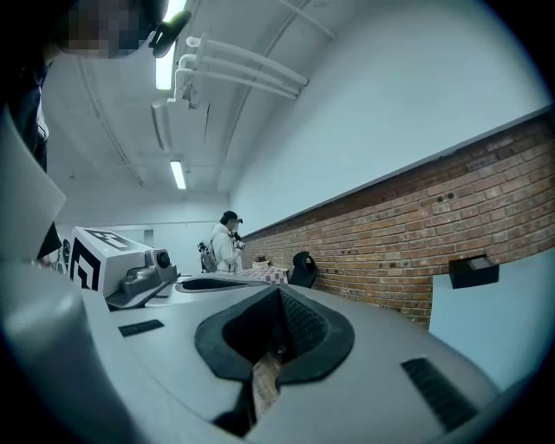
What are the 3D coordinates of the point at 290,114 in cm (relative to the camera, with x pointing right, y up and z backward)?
(14.3, 133.2, -138.1)

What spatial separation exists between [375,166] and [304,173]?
2.261ft

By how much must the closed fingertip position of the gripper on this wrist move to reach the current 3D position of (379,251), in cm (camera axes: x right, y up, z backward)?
(75.0, -17.4, -70.6)

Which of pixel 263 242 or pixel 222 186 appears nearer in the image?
pixel 263 242

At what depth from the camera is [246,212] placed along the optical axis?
2.852 meters

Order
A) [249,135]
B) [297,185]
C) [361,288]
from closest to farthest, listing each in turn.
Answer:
1. [361,288]
2. [297,185]
3. [249,135]

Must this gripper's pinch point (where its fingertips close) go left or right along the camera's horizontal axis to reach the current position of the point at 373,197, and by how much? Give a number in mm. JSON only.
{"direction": "right", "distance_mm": 711}

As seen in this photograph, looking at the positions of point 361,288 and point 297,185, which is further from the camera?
point 297,185

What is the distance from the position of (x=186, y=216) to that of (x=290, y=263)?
144.13 inches

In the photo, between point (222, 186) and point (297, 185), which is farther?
point (222, 186)

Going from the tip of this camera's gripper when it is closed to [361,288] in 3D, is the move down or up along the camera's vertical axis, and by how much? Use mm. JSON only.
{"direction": "down", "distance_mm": 517}

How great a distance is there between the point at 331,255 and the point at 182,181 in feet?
11.510

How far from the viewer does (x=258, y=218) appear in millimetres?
2305

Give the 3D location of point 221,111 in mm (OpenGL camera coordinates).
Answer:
(-932, 1780, -1662)

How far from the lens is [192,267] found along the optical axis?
133.38 inches

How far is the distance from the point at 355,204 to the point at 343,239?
1.065ft

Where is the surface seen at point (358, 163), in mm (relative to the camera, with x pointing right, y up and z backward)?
(563, 402, -795)

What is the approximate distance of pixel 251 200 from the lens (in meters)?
2.559

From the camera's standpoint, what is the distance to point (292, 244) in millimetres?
1717

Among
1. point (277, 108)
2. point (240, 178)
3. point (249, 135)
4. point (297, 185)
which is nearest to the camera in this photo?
point (297, 185)

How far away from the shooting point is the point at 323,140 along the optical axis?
1.032m

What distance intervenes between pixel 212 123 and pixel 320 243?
2561mm

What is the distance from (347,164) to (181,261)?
4.495 metres

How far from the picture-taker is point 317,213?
1.327 m

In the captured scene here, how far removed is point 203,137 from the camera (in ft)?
5.359

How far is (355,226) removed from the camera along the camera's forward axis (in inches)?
38.55

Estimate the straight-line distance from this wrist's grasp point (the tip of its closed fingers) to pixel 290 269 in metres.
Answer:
1.793
